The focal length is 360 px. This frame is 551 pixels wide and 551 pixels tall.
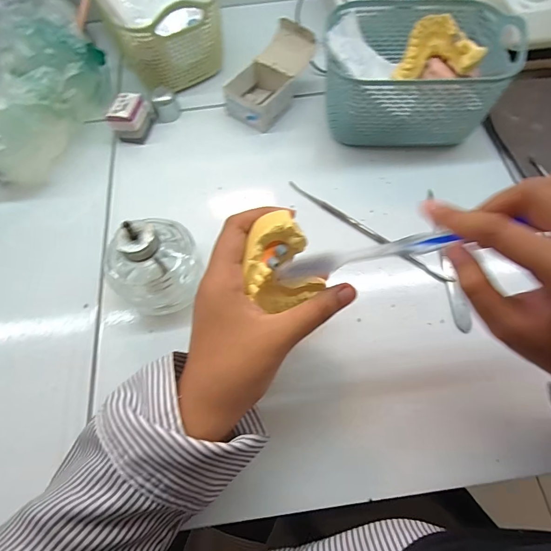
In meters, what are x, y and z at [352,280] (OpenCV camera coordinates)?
(0.067, 0.005, 0.311)

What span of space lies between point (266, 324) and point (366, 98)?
240 millimetres

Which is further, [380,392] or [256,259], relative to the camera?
[380,392]

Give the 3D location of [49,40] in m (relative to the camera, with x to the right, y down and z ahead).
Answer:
(-0.205, -0.213, 0.324)

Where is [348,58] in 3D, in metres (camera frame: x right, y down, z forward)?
(0.067, -0.200, 0.329)

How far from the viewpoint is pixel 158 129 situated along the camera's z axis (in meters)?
0.40

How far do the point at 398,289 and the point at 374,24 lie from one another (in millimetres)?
347

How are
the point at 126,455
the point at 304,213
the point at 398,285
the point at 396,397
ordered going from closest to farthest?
the point at 126,455 → the point at 396,397 → the point at 398,285 → the point at 304,213

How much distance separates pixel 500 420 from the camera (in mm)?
263

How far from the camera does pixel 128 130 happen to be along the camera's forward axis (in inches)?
14.52

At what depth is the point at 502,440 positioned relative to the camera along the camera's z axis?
257 millimetres

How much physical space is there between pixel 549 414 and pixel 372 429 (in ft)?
0.40

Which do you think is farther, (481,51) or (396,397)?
(481,51)

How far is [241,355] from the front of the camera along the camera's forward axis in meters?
0.20

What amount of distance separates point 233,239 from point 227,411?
0.10 meters

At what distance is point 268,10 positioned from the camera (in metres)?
0.44

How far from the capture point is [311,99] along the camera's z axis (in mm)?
396

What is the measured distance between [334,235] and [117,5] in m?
0.36

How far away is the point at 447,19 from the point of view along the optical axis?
0.32 metres

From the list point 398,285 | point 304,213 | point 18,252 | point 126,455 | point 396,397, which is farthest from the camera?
point 18,252

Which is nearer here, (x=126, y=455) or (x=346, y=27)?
(x=126, y=455)

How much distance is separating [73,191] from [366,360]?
1.655ft

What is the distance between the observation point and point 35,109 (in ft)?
1.07
